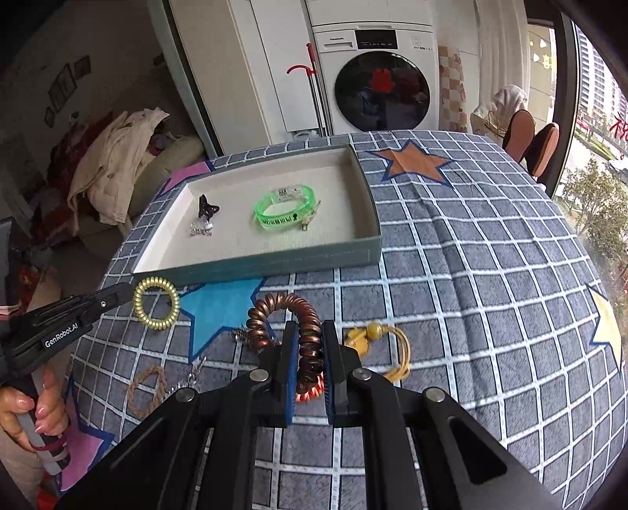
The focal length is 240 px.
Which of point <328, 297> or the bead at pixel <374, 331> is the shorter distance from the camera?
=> The bead at pixel <374, 331>.
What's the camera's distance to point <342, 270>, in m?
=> 0.229 meters.
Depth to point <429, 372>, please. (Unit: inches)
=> 6.0 inches.
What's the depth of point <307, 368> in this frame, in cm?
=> 10.1 centimeters.
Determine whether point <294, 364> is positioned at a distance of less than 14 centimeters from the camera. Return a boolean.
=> True
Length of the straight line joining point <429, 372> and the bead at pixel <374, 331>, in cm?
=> 5.5 centimeters.
